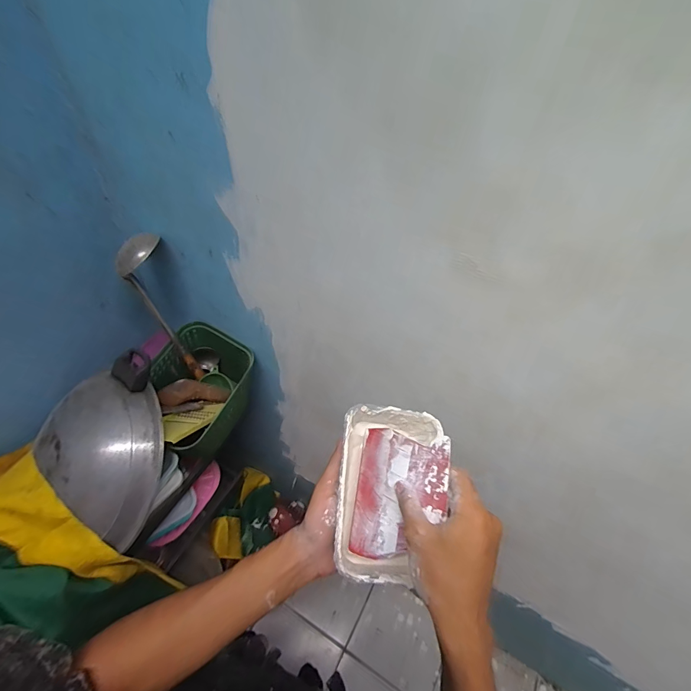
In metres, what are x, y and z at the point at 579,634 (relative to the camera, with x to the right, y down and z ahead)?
(0.554, 0.683, 0.871)

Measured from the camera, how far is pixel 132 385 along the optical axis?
59.8 centimetres

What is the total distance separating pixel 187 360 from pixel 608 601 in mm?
1066

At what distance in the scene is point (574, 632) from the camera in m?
0.877

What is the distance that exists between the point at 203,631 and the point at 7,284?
0.520 metres

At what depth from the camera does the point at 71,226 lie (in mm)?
564

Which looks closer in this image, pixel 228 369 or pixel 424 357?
pixel 424 357

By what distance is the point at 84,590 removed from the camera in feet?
1.887

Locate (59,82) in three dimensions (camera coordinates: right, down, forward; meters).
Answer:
(-0.376, -0.345, 0.483)

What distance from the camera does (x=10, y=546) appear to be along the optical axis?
1.737ft

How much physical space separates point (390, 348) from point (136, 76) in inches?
22.49

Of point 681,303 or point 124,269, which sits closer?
point 681,303

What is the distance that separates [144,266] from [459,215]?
0.569 m

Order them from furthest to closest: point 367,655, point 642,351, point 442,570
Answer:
point 367,655, point 642,351, point 442,570

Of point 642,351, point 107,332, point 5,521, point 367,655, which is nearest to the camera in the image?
point 642,351

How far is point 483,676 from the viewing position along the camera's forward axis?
0.260 m

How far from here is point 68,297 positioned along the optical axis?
2.056ft

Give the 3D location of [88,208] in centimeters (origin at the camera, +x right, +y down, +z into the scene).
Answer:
(-40.7, -21.8, 58.4)

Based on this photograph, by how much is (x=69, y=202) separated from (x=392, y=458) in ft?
1.979

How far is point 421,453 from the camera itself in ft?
1.198

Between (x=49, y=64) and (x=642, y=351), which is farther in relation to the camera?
(x=49, y=64)

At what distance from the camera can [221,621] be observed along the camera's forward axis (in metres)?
0.365

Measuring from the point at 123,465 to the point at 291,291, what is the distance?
0.354 meters
